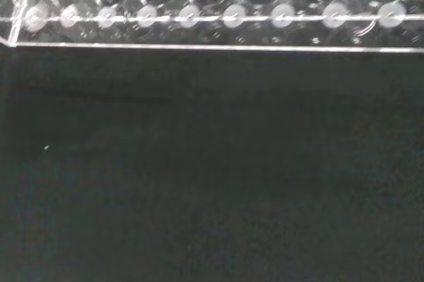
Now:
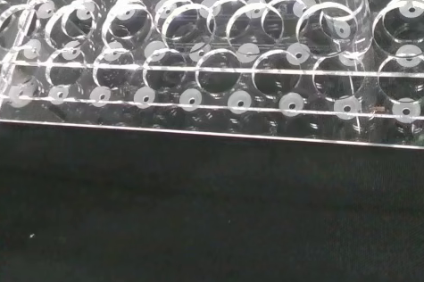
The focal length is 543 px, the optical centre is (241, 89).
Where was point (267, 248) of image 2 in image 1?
[260, 148]
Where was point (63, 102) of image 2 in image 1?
[75, 23]
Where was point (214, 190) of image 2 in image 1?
[213, 99]
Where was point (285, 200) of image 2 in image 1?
[276, 105]
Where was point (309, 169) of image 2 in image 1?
[298, 75]
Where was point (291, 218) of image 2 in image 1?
[282, 120]
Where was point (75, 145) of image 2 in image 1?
[87, 63]
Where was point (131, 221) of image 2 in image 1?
[140, 129]
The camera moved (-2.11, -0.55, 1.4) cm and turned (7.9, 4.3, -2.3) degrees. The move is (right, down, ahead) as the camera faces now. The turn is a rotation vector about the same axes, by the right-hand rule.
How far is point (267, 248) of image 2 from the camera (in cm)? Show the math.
Match in image 1: (260, 148)
Lens distortion: small
Without the rotation = (260, 148) rotated by (-7.9, -4.3, 2.3) degrees = (215, 225)
Parallax in x = 215 - 267 = -52 px
Pixels from centre = 215 - 241 = -26 px
Depth = (focal length * move right - pixels from centre * move ahead) / parallax = (543 * (-2.11) - (-26) * 1.4) / (-52) = (-1145.73 - (-36.4)) / (-52) = -1109.33 / (-52) = 21.3 cm
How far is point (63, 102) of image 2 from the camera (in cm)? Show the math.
Match in image 1: (75, 23)
Lens distortion: small
Without the rotation = (75, 23) rotated by (-7.9, -4.3, 2.3) degrees = (32, 90)
Parallax in x = 32 - 63 = -31 px
Pixels from centre = 32 - 241 = -209 px
Depth = (focal length * move right - pixels from centre * move ahead) / parallax = (543 * (-2.11) - (-209) * 1.4) / (-31) = (-1145.73 - (-292.6)) / (-31) = -853.13 / (-31) = 27.5 cm
